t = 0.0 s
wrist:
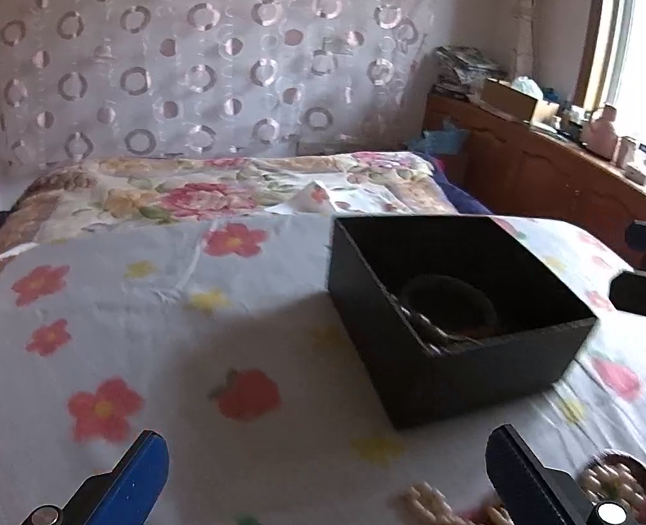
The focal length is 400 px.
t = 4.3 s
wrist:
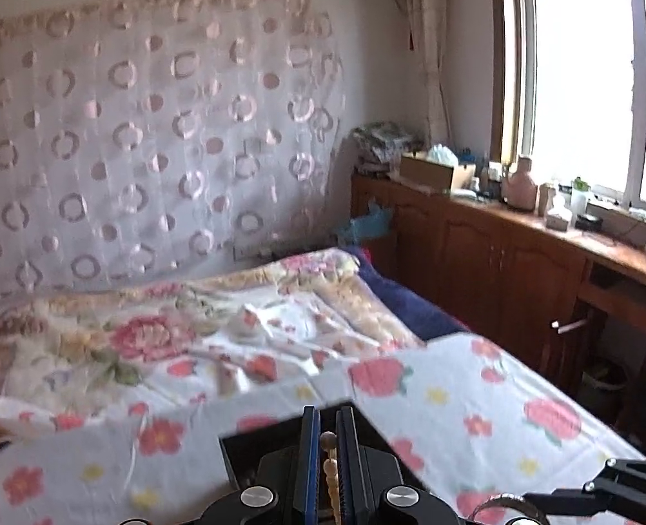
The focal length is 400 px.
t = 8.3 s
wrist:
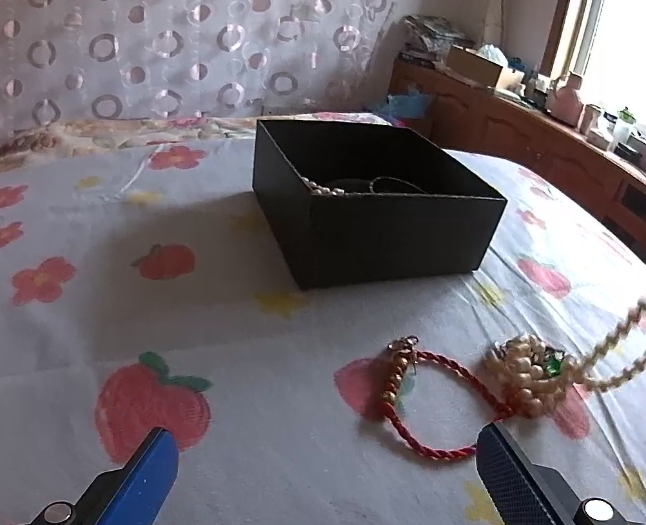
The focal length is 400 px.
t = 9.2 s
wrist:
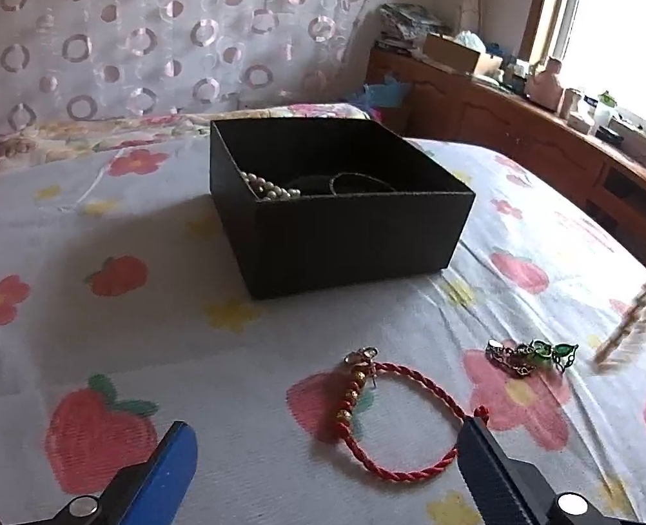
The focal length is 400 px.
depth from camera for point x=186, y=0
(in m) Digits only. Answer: 1.55
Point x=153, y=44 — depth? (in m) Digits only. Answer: 1.61
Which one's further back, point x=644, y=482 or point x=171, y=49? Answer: point x=171, y=49
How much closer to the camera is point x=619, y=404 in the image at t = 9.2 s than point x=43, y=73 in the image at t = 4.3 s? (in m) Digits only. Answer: 1.24
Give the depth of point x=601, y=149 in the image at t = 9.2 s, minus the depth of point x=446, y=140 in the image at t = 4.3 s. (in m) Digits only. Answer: -1.08
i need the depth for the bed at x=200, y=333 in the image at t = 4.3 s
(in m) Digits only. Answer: 1.07
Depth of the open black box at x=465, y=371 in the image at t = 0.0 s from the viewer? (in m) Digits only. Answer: 0.17
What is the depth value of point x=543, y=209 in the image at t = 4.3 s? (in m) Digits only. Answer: 1.55
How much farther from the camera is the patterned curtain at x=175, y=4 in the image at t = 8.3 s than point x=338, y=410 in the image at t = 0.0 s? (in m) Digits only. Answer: 1.34
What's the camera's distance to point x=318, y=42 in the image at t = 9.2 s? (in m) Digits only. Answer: 1.94
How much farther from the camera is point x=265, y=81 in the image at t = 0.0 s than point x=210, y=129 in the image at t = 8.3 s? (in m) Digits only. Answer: 0.64
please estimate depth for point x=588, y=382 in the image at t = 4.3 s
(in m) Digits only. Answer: 1.25
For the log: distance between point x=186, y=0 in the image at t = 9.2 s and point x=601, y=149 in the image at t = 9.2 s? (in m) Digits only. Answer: 1.88
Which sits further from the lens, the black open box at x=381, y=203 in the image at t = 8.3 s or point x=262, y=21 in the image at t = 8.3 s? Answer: point x=262, y=21 in the image at t = 8.3 s
